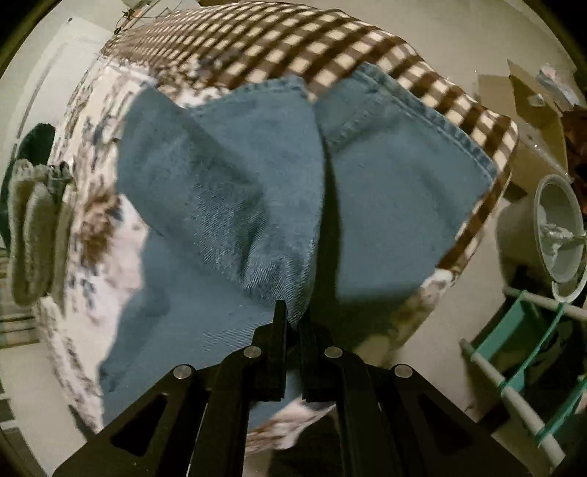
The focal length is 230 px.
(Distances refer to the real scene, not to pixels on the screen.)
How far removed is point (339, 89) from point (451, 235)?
115mm

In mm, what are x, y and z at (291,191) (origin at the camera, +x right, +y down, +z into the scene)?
(0, -31, 124)

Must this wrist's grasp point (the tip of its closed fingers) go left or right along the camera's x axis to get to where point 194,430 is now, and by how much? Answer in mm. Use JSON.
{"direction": "left", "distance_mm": 29}

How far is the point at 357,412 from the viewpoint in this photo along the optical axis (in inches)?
1.73

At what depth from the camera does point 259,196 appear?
0.416ft

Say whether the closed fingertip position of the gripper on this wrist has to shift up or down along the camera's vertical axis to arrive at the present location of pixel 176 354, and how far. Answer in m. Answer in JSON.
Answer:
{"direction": "down", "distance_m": 0.045}

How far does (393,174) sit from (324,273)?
7.0cm

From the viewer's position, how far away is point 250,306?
133mm

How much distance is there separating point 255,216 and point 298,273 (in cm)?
3.9

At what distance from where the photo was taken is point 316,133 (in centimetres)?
12.4

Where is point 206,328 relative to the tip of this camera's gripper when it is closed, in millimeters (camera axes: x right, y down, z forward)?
(-59, 18, 11)

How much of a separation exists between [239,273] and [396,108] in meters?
0.14

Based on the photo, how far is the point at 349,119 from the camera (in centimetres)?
11.9

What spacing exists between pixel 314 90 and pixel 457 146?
0.10 metres

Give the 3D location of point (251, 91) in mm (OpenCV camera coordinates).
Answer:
(-30, -113, 136)

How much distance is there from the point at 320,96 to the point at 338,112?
0.02 meters

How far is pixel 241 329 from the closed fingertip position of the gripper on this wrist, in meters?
0.04

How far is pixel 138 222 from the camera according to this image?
0.17 metres

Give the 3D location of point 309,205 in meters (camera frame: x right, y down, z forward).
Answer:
(0.009, -0.023, 0.120)

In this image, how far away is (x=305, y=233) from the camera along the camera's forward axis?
0.12 meters

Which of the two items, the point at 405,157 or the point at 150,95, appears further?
the point at 150,95

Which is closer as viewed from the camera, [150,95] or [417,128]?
[417,128]

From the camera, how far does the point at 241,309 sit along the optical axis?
5.26 inches

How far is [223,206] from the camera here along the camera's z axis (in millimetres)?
122
